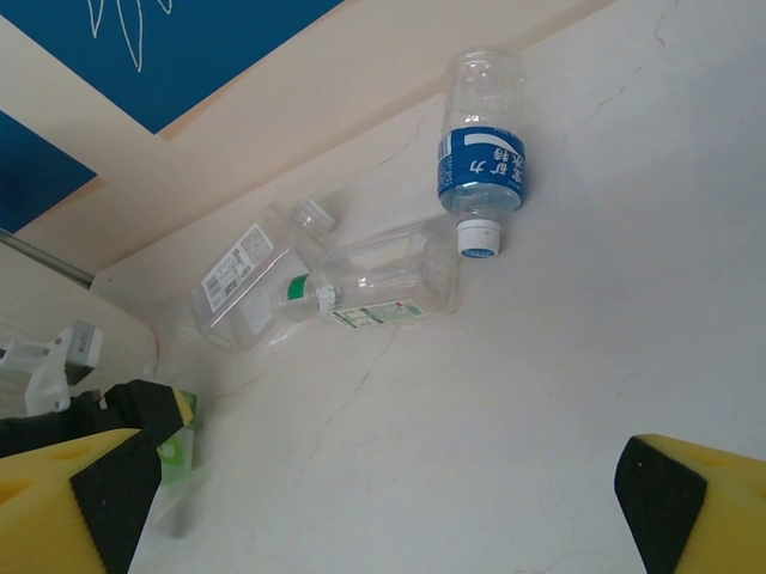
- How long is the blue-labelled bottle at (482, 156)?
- 6.5 inches
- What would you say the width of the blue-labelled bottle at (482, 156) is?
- 2.4 inches
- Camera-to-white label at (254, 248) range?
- 18.0 inches
